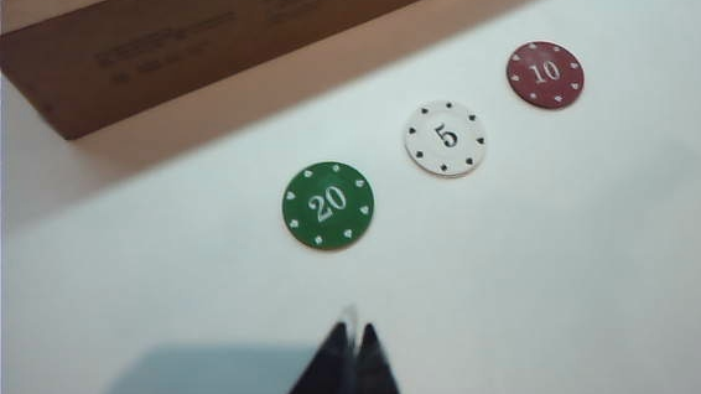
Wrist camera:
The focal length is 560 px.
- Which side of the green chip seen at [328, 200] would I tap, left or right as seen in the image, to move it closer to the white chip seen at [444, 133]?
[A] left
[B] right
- [A]
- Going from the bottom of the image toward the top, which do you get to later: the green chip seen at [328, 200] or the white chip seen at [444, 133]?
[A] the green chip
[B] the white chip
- [B]
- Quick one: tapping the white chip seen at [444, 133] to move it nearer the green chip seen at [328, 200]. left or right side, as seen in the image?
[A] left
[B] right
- [B]
